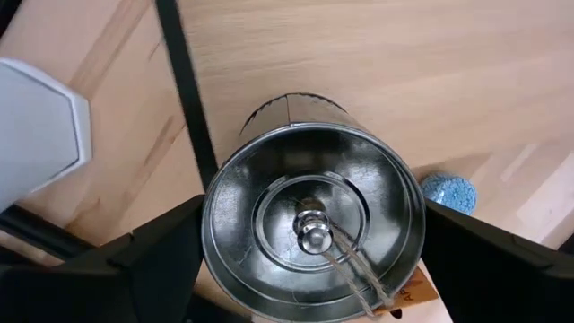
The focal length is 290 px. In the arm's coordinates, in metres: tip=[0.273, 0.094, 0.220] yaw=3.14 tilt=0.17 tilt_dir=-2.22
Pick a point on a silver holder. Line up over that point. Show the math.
Silver holder: pixel (313, 228)
Going straight down, the gripper lands at: (313, 210)
Error right in the picture ≈ -0.004 m
Error up in the picture ≈ 0.003 m
Picture right, in the arm's axes = (cos(yaw), sin(yaw)) = (cos(3.14), sin(3.14)) = (-1.000, 0.002)
Picture up, in the arm's axes = (-sin(yaw), cos(yaw)) = (-0.002, -1.000)
Move = error right × picture right + error up × picture up = -0.004 × (-1.000, 0.002) + 0.003 × (-0.002, -1.000) = (0.004, -0.003) m
Goal = tip + move = (0.273, 0.094) + (0.004, -0.003) = (0.277, 0.091) m
Length of the move = √(0.004² + (-0.003)²) = 0.005 m
Lined up before the move (within 0.02 m)? 0.005 < 0.02, so yes
